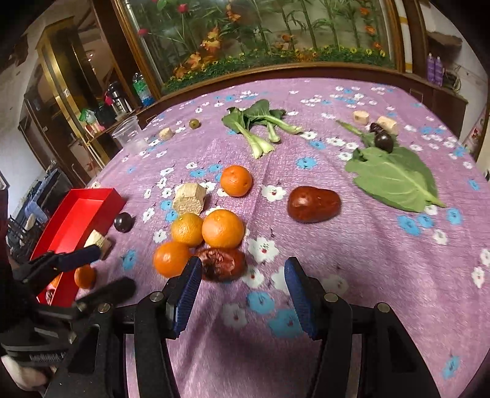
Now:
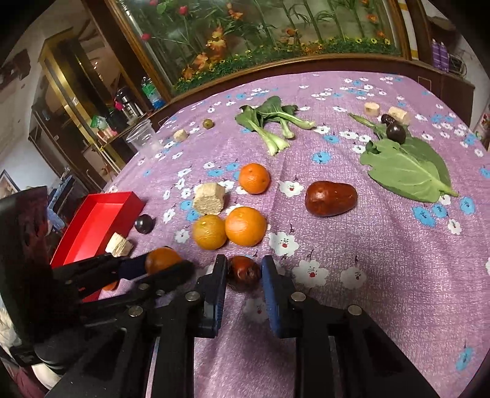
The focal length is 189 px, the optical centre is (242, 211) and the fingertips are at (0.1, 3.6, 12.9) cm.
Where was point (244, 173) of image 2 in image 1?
[226, 175]
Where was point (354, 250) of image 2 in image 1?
[336, 258]
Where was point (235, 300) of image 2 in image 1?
[211, 305]
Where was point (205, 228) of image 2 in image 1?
[182, 230]
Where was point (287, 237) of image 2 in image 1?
[267, 243]
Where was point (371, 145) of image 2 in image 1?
[358, 153]
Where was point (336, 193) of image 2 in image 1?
[319, 199]
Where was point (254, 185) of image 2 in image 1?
[235, 187]
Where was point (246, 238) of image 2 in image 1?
[223, 242]
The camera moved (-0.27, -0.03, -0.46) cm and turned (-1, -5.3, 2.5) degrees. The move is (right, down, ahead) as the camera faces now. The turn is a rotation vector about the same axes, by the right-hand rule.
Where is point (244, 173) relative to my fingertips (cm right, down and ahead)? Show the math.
Same point in image 1: (226, 175)
Lens distortion: small
With the camera's turn undone = (226, 175) rotated by (1, 5.3, -2.5) degrees = (242, 172)
Parallax in x = 242 - 244 = -2 px, too small to triangulate
Depth by eye ≈ 19.4 cm
Right of the camera = (x - centre x) × depth / focal length = (244 - 242) × 19.4 / 189 = 0.2 cm
Down from the camera = (y - centre y) × depth / focal length = (173 - 211) × 19.4 / 189 = -3.9 cm
Offset = (right, down, depth) - fingertips = (0.2, -3.9, 19.4) - (0.1, 3.6, 12.9) = (0.1, -7.5, 6.5) cm
Would the fingertips close on that exact spot? no
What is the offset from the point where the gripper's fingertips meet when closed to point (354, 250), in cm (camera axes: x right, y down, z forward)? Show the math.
Same point in image 1: (336, 258)
Lens distortion: too large to triangulate
Depth by eye ≈ 12.7 cm
Right of the camera ≈ 8.8 cm
Down from the camera ≈ 3.1 cm
Offset = (right, down, depth) - fingertips = (8.8, 3.1, 12.7) - (0.1, 3.6, 12.9) = (8.7, -0.5, -0.2) cm
Would the fingertips close on that exact spot? no
